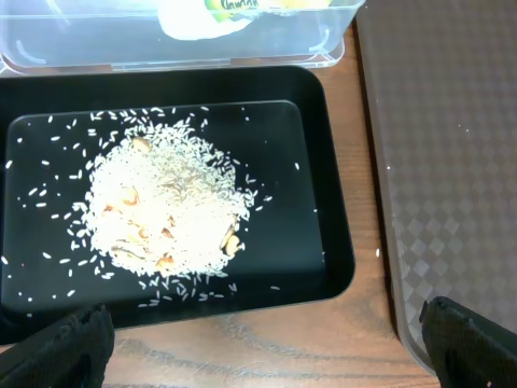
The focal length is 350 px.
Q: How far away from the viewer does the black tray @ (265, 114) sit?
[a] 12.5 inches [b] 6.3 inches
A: a
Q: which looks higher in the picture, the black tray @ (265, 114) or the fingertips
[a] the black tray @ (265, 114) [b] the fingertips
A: a
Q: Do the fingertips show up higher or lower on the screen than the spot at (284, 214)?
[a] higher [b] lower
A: b
